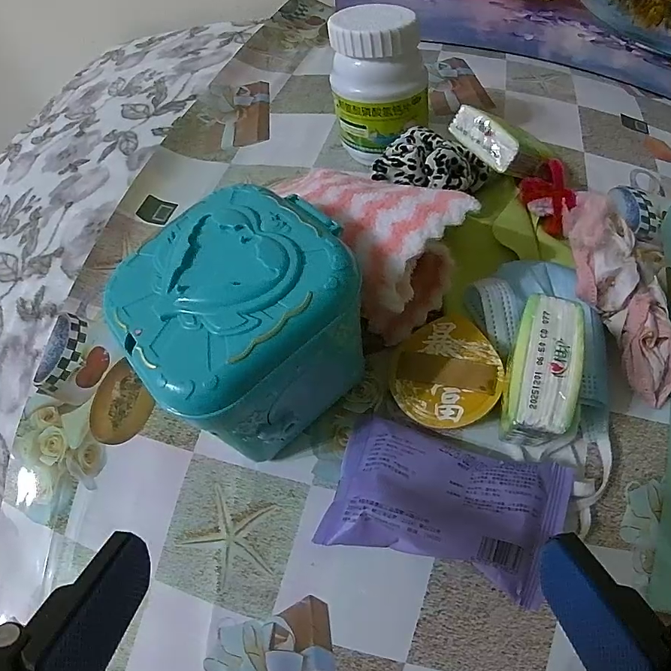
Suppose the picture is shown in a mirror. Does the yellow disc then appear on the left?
Yes
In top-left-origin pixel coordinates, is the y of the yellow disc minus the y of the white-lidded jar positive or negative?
Positive
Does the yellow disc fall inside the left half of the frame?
No
